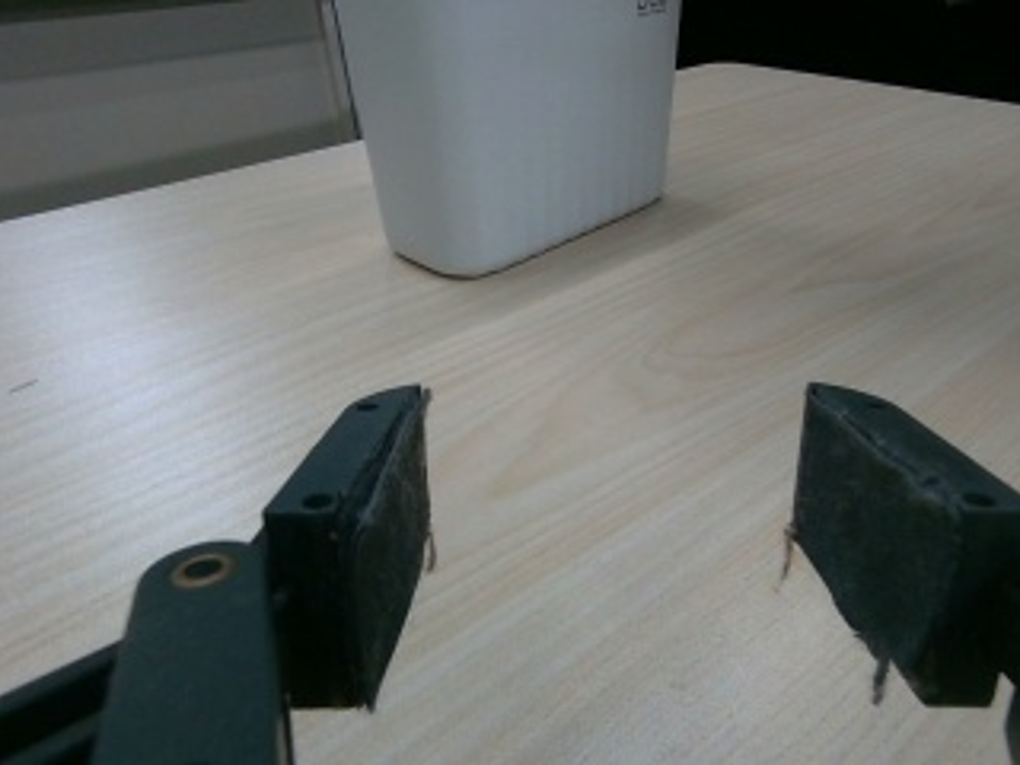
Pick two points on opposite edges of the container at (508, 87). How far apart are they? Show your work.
True size ≈ 13.9 cm
Opposite edges: (364, 138), (667, 138)
Apparent size = 667 - 364 = 303 px
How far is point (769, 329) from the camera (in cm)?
25.1
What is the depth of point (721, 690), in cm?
13.8
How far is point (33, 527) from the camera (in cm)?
17.8
